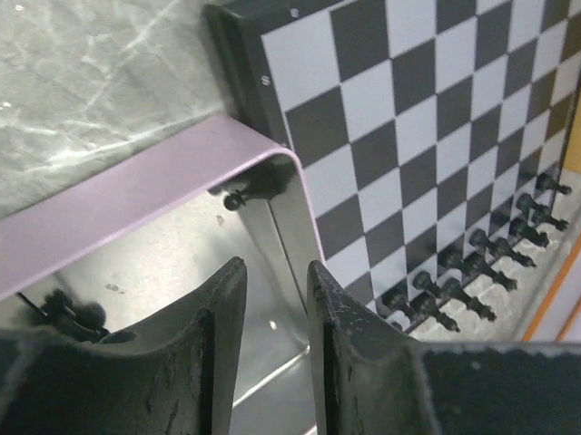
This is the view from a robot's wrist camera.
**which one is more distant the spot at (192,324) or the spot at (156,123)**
the spot at (156,123)

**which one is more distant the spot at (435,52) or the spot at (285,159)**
the spot at (435,52)

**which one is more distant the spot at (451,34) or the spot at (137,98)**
the spot at (451,34)

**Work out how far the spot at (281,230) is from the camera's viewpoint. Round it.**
around 21 cm

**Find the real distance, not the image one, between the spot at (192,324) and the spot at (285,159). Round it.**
around 8 cm

